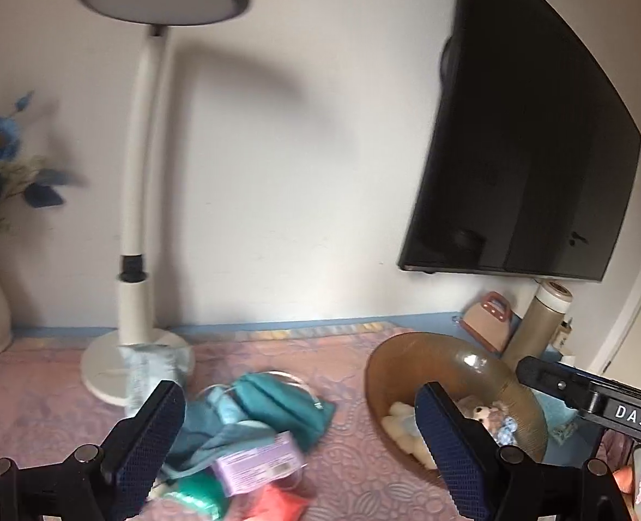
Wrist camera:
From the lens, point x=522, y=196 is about 50 cm away.
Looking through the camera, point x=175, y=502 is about 23 cm away.
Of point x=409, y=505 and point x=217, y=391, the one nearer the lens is point x=409, y=505.
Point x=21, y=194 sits 30 cm from the camera.
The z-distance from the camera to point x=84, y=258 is 39 cm.
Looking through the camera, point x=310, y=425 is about 35 cm away.
